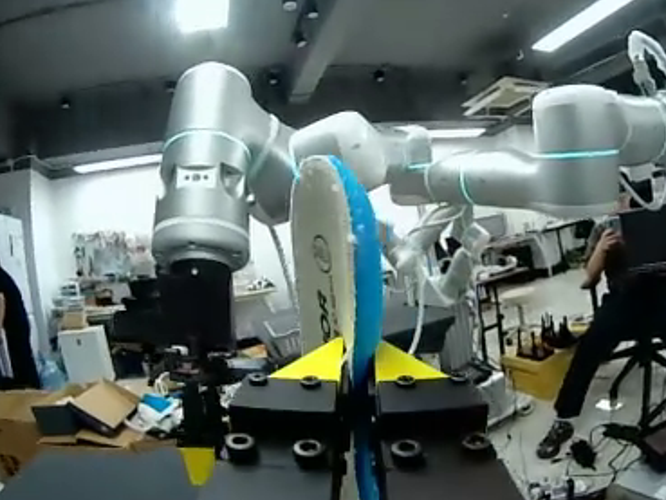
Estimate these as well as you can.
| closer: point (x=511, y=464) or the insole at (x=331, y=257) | insole at (x=331, y=257) |
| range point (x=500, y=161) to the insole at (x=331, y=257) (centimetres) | 46 |
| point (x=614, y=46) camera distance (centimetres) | 335 |
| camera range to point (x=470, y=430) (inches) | 3 |
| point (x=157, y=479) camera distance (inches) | 20 |
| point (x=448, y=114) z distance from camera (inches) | 198 |
